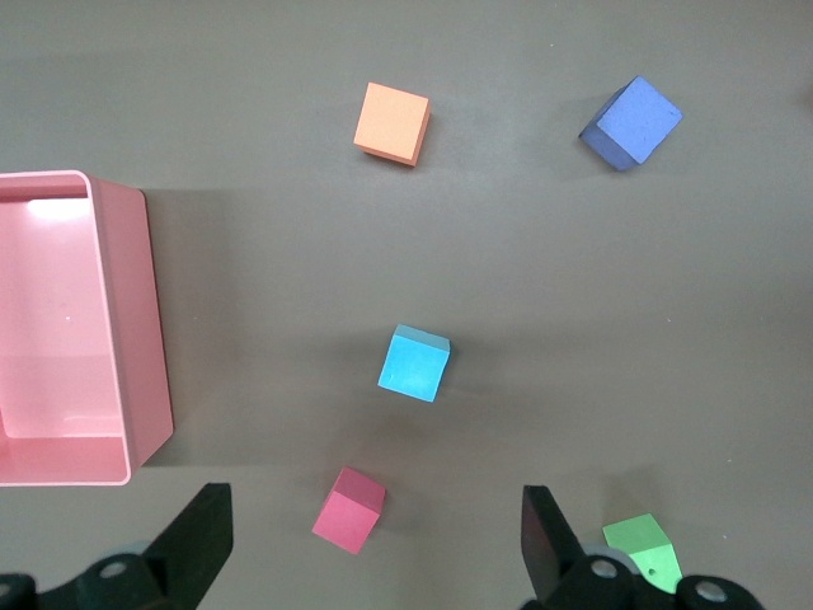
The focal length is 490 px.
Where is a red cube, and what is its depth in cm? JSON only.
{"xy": [349, 510], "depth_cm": 54.3}
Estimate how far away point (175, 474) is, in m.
0.614
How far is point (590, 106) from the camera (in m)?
0.522
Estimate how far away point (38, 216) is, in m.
0.565
